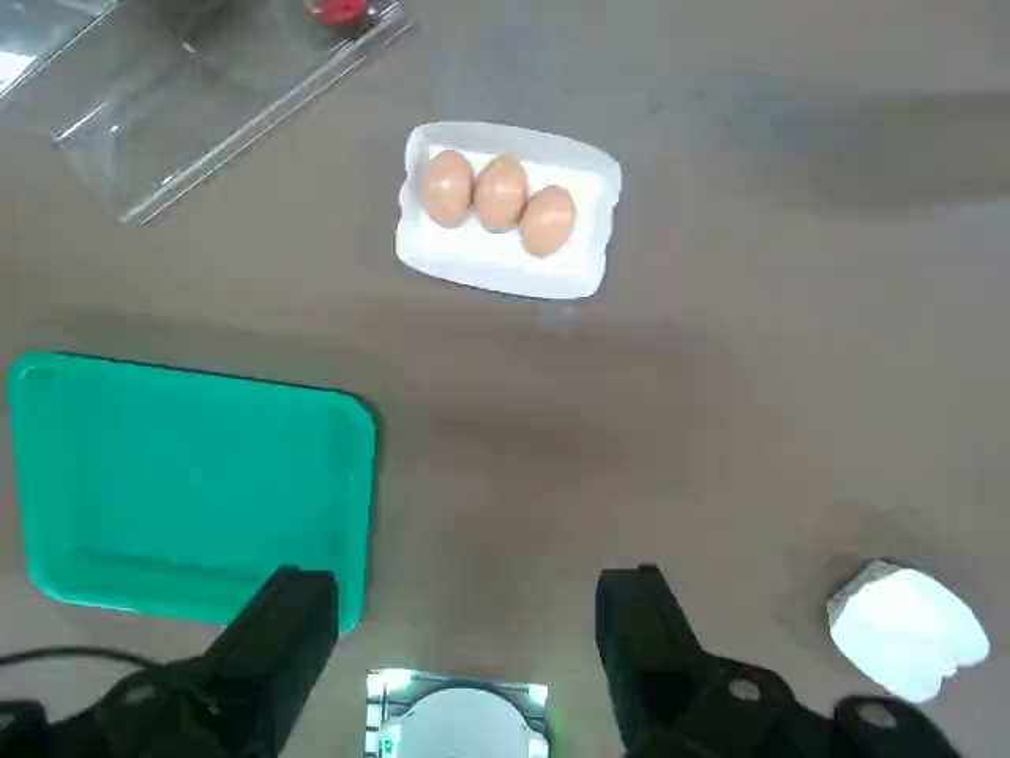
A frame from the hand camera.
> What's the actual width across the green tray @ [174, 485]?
About 33.9 centimetres.
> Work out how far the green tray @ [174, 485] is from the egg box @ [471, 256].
About 37.2 centimetres.
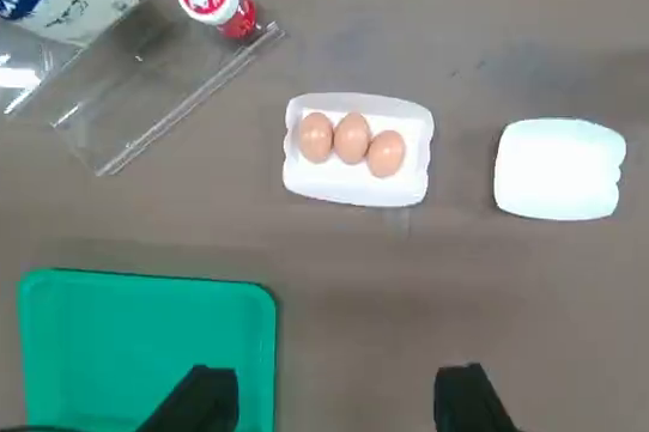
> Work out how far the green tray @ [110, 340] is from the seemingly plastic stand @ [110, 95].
About 32.2 centimetres.
